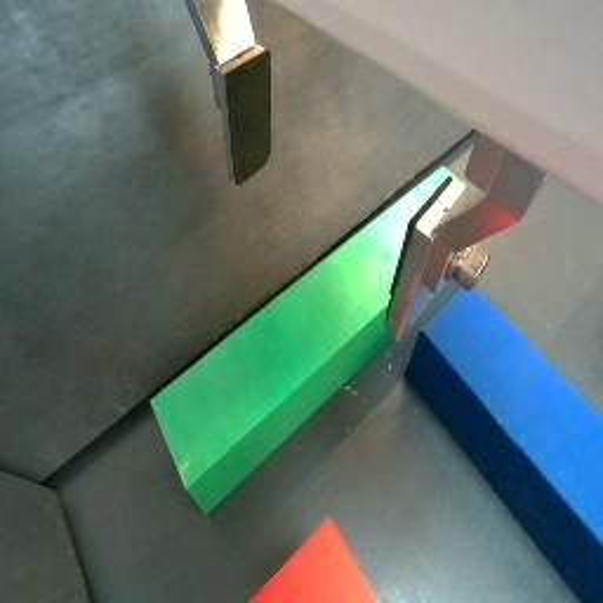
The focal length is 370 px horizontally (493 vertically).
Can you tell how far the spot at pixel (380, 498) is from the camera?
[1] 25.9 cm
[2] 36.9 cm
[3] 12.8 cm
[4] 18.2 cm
4
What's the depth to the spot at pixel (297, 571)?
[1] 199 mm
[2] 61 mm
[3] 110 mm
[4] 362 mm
3
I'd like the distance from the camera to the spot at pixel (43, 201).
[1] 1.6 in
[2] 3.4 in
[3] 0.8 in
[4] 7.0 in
4
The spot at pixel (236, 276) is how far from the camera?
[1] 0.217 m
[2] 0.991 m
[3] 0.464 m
1
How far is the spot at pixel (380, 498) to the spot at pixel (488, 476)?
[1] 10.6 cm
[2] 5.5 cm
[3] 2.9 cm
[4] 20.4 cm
2
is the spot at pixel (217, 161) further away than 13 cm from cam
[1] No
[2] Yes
2
